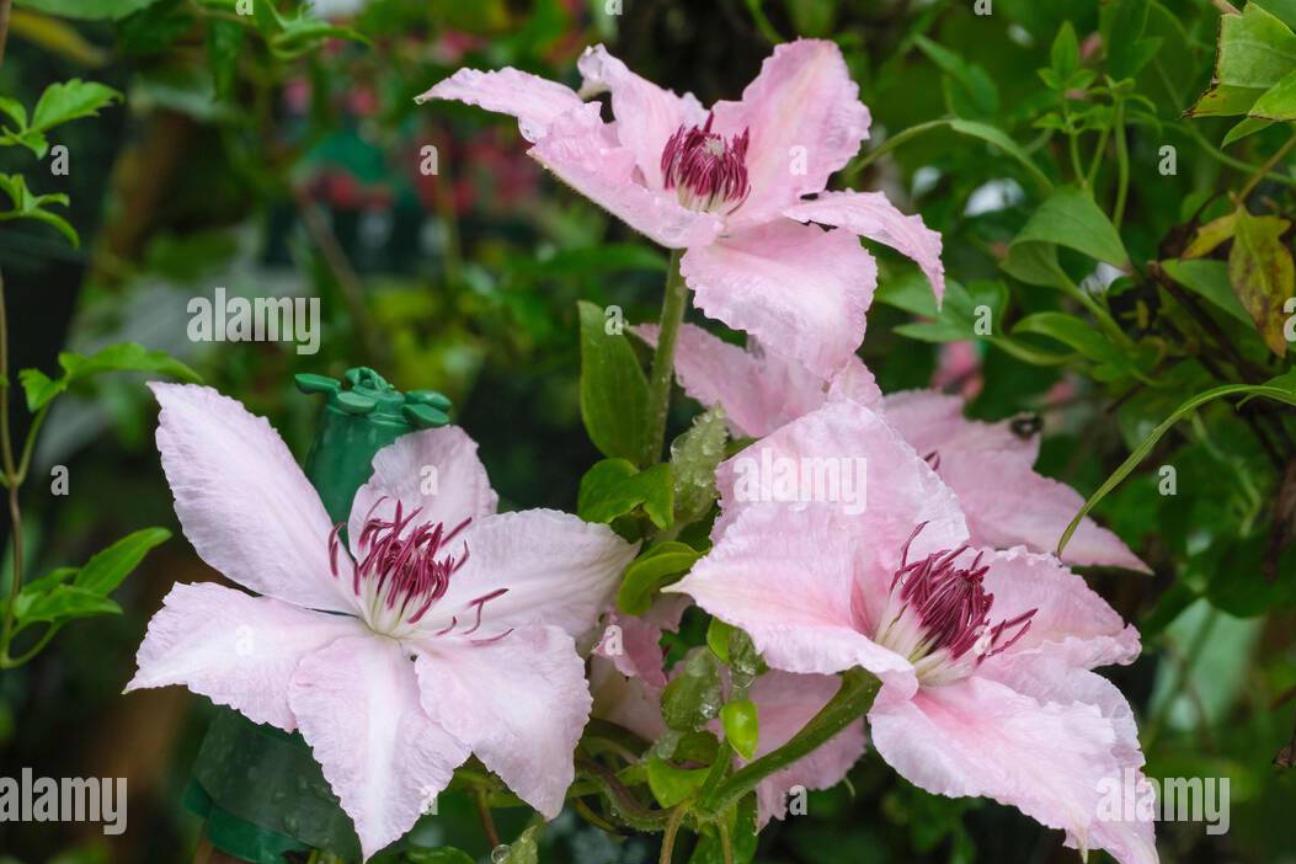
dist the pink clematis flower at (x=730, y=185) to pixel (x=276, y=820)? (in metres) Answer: 0.191 m
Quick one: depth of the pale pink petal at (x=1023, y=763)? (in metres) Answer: 0.522 m
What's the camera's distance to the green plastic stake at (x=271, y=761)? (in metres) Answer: 0.546 m
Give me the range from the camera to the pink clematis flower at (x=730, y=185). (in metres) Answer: 0.576 m
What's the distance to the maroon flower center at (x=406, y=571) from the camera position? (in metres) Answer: 0.539 m
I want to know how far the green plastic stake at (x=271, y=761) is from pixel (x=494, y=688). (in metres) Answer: 0.060 m
